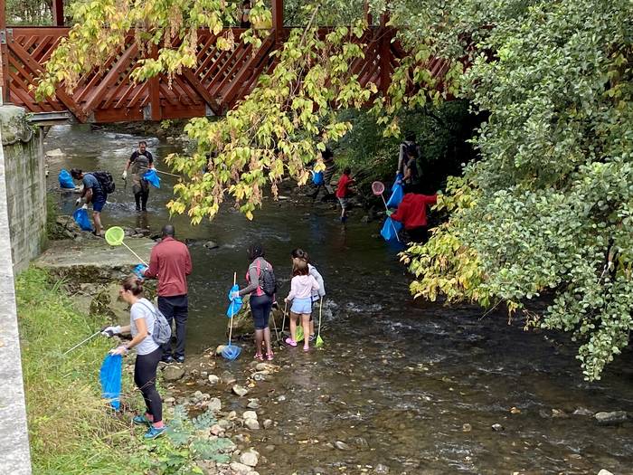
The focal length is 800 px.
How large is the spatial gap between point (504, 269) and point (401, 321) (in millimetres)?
5290

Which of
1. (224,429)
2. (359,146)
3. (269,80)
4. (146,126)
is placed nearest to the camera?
(224,429)

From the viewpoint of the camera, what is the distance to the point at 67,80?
995cm

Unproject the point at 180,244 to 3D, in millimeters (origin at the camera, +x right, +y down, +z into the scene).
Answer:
(-1724, 92, 10094)

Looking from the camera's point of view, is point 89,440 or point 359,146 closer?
point 89,440

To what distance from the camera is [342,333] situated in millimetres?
11477

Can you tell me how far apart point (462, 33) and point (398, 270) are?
198 inches

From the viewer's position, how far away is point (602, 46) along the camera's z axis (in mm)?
7336

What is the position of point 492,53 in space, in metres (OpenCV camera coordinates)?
(2.60, -2.71, 11.77)

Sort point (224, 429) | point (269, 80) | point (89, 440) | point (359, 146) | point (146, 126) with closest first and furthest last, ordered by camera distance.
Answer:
point (89, 440) < point (224, 429) < point (269, 80) < point (359, 146) < point (146, 126)

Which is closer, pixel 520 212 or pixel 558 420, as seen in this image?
pixel 520 212

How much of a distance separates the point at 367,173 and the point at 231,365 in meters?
10.7

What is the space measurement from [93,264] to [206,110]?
2.75 m

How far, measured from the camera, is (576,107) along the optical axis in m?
7.62

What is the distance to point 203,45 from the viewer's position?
10.9m

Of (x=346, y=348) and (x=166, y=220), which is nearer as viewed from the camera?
(x=346, y=348)

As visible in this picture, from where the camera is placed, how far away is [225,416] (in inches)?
350

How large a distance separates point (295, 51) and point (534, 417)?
17.3 feet

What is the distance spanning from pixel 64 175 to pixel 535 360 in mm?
12965

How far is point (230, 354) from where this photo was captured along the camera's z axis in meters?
10.5

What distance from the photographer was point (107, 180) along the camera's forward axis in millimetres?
15703

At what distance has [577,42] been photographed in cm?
716

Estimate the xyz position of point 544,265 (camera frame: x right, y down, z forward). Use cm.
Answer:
(191, 23, 666)
